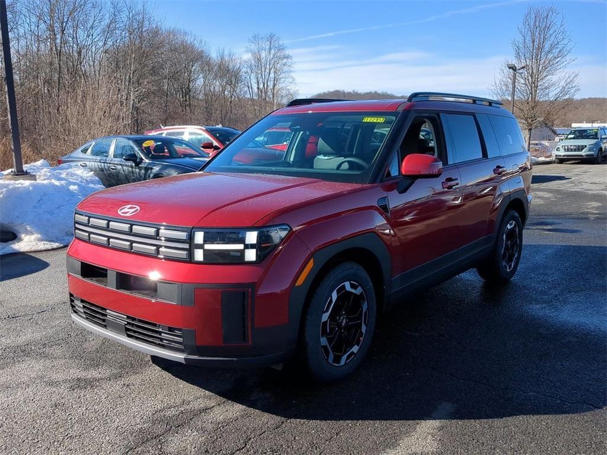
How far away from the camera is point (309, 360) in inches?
123

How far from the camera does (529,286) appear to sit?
18.9 ft

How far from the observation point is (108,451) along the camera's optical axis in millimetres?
2674

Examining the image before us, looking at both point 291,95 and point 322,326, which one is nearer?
point 322,326

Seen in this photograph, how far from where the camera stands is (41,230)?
7.72 m

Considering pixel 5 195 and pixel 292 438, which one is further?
pixel 5 195

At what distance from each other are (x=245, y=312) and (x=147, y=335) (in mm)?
654

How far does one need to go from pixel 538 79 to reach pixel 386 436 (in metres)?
36.7

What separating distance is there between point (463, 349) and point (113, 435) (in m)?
2.66

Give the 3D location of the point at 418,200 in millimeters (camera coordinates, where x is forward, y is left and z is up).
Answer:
(3971, -907, 212)

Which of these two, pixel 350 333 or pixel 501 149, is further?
pixel 501 149

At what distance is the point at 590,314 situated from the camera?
16.0 ft

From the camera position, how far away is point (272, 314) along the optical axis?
284cm

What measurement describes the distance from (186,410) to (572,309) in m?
3.89

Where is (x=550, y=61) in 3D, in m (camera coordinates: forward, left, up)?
(33.91, -16.63, 11.17)

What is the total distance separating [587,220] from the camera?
1011 cm

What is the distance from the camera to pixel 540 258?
275 inches

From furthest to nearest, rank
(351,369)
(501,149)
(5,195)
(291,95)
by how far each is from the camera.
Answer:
(291,95), (5,195), (501,149), (351,369)

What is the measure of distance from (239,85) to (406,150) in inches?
2393

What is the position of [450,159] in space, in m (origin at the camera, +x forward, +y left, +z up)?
(4.56, -1.33, 0.62)

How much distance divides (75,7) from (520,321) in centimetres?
3335

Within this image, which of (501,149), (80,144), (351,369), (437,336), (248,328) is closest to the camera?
(248,328)

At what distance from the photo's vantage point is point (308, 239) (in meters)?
2.99
